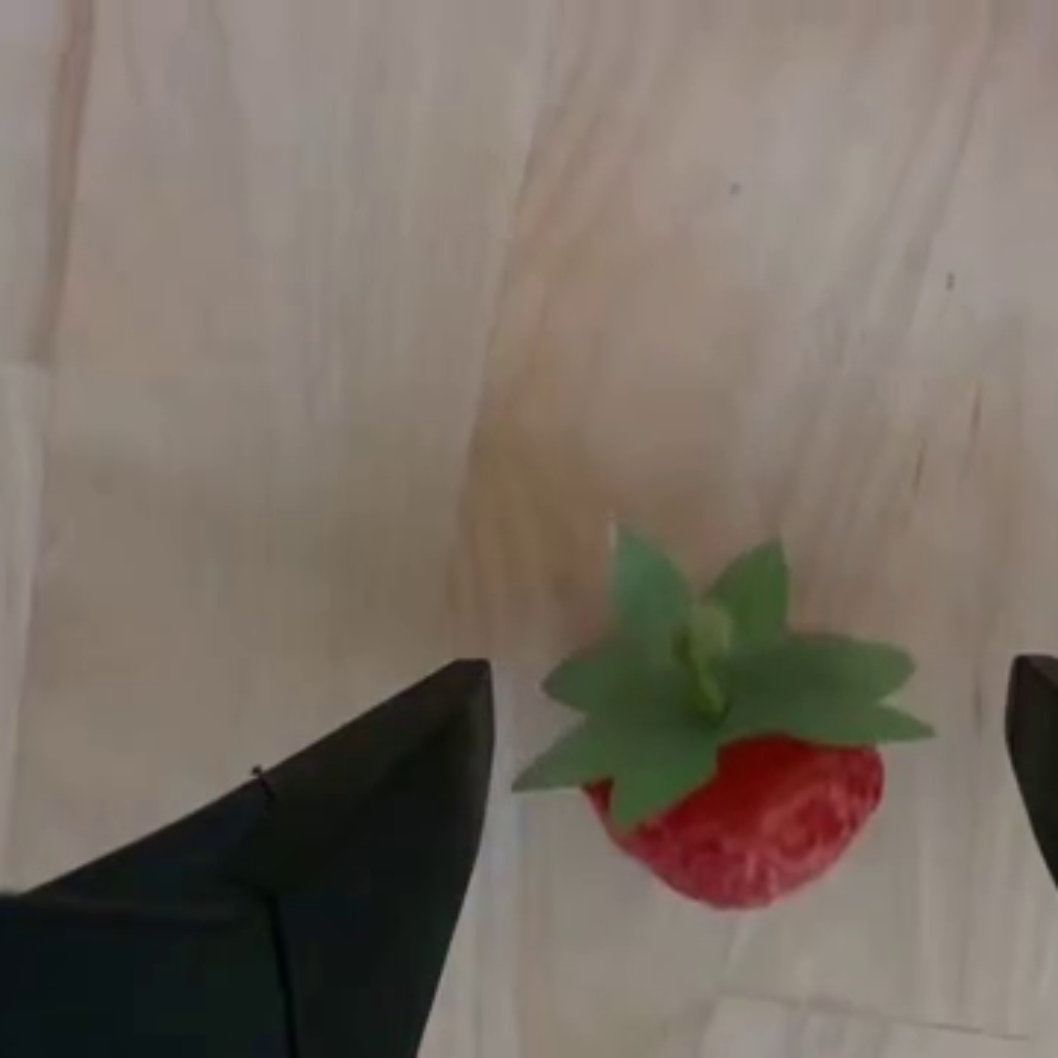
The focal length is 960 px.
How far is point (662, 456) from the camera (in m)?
0.11
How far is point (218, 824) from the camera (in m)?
0.07
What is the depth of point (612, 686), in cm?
11.2
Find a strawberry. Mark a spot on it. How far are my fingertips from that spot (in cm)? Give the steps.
Where the fingertips would meet: at (747, 697), depth ≈ 10.9 cm
Strawberry: at (727, 771), depth ≈ 9.7 cm
Ahead = object depth − fingertip depth = 9.7 − 10.9 = -1.2 cm
Right of the fingertips ≈ -0.3 cm
Down from the fingertips ≈ 0.6 cm
Distance = √(ahead² + right² + down²) = √((-1.2)² + (-0.3)² + 0.6²) = 1.4 cm
